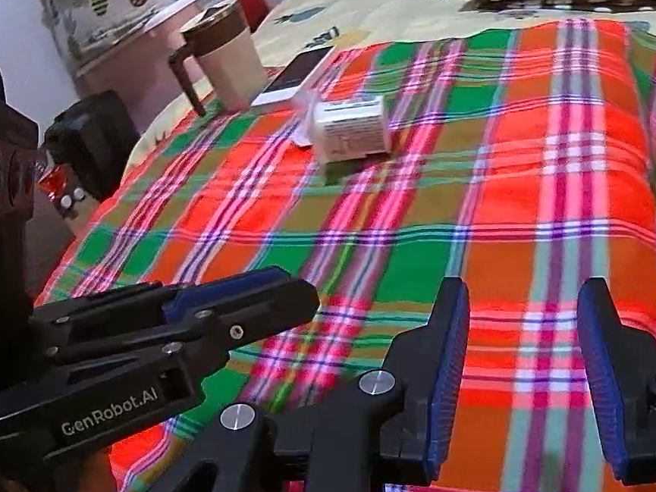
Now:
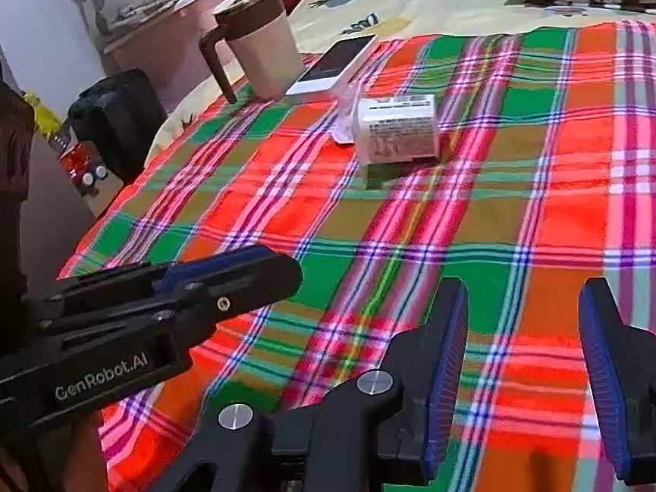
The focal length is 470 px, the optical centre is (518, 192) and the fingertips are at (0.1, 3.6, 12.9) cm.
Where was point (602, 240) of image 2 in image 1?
[535, 216]
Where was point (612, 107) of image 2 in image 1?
[549, 97]
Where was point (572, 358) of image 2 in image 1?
[506, 321]
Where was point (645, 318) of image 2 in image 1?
[573, 283]
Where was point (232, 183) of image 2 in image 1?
[204, 189]
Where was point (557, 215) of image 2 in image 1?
[495, 196]
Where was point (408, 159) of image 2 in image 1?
[361, 155]
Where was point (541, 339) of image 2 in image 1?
[480, 305]
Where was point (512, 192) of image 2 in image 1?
[455, 178]
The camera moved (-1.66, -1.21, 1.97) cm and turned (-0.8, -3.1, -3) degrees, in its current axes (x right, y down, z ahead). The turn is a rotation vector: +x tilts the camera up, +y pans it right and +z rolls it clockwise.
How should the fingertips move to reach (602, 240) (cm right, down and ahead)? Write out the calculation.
Same point in image 1: (535, 216)
Lens distortion: small
With the camera's turn undone = (535, 216) rotated by (0.8, 3.1, 3) degrees = (559, 211)
Shift in x = 559 - 602 = -43 px
Pixels from centre = 559 - 518 = 41 px
Depth = (focal length × move right - pixels from centre × move ahead) / shift = (470 × (-1.66) - 41 × 1.97) / (-43) = (-780.2 - 80.77) / (-43) = -860.97 / (-43) = 20.0 cm
Right of the camera = (x - centre x) × depth / focal length = (602 - 518) × 20.0 / 470 = 3.6 cm
Down from the camera = (y - centre y) × depth / focal length = (240 - 192) × 20.0 / 470 = 2.0 cm
From the fingertips = (right, down, depth) - fingertips = (3.6, 2.0, 20.0) - (0.1, 3.6, 12.9) = (3.5, -1.6, 7.1) cm
Is that point where the fingertips would close? no
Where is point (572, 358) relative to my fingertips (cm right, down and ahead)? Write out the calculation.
Same point in image 1: (506, 321)
Lens distortion: small
With the camera's turn undone = (506, 321) rotated by (0.8, 3.1, 3) degrees = (525, 314)
Shift in x = 525 - 572 = -47 px
Pixels from centre = 525 - 518 = 7 px
Depth = (focal length × move right - pixels from centre × move ahead) / shift = (470 × (-1.66) - 7 × 1.97) / (-47) = (-780.2 - 13.79) / (-47) = -793.99 / (-47) = 16.9 cm
Right of the camera ≈ 2.0 cm
Down from the camera ≈ 6.3 cm
From the fingertips = (right, down, depth) - fingertips = (2.0, 6.3, 16.9) - (0.1, 3.6, 12.9) = (1.9, 2.7, 4.0) cm
Is that point where the fingertips would close? no
